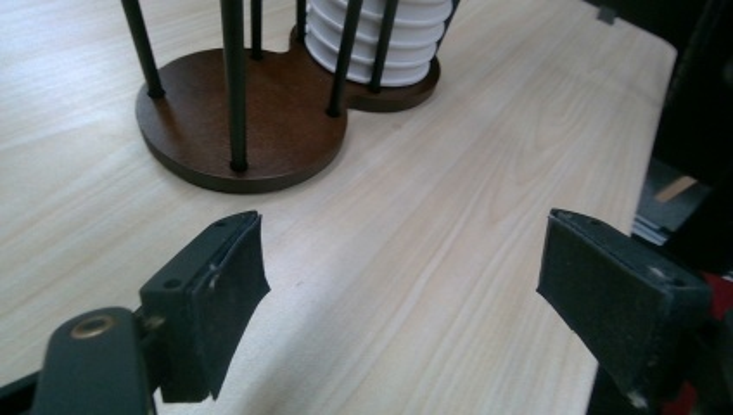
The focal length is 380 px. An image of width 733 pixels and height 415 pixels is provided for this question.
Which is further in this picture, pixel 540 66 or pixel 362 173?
pixel 540 66

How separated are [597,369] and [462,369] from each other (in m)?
0.067

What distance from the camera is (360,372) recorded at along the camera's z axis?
0.145 m

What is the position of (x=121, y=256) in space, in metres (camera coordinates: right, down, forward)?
(-0.099, 0.020, 0.150)

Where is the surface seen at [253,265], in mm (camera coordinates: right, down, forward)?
(-28, 14, 93)

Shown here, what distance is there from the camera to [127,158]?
6.99 inches

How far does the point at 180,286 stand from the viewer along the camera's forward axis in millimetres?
64

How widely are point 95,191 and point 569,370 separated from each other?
0.732 ft

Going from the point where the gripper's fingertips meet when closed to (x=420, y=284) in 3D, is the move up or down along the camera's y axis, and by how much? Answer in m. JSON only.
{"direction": "down", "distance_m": 0.028}

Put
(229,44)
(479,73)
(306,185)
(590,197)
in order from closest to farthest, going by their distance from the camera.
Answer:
(229,44)
(306,185)
(590,197)
(479,73)

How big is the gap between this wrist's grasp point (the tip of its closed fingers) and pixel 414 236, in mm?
77

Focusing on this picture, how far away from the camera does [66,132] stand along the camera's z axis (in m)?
0.179

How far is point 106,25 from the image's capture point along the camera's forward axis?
233mm

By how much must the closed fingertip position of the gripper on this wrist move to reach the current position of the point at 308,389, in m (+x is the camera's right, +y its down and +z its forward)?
(-0.031, 0.059, 0.024)

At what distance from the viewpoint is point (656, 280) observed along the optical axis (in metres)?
0.065

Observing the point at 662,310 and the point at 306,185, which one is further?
the point at 306,185

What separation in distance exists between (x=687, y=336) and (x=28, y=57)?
0.961ft

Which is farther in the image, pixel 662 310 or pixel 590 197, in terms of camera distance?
pixel 590 197

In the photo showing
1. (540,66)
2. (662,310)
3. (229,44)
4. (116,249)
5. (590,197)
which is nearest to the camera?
(662,310)

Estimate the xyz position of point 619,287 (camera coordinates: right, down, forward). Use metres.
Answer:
(0.049, 0.015, 0.072)

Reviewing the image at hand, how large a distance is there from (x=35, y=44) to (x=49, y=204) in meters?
0.117

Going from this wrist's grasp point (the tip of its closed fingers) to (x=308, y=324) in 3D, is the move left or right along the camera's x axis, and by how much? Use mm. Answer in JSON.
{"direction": "left", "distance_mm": 33}

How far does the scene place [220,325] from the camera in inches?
2.92

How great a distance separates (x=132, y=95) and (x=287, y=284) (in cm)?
13.9

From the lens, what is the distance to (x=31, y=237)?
14.7 cm

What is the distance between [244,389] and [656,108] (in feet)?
1.296

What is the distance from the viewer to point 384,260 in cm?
17.7
